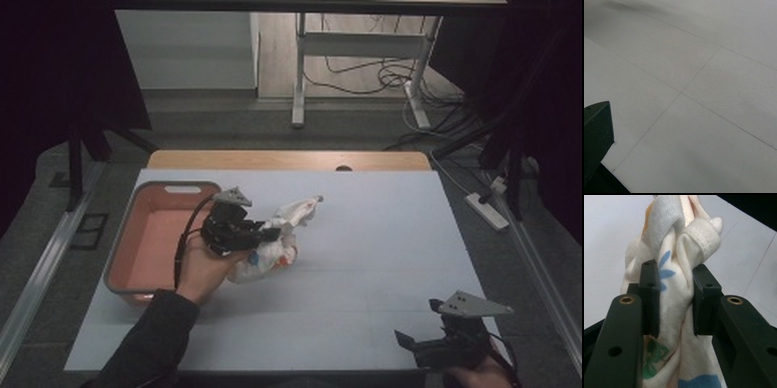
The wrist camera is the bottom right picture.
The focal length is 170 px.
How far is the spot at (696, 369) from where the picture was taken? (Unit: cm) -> About 9.2 cm
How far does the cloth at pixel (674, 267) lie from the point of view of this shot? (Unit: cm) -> About 9.2 cm
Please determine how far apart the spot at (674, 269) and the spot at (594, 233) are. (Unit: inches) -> About 10.2 in
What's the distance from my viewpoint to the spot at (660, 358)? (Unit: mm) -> About 94 mm
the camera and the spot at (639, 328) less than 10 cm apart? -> Yep
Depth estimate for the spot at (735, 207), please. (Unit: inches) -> About 20.0 in
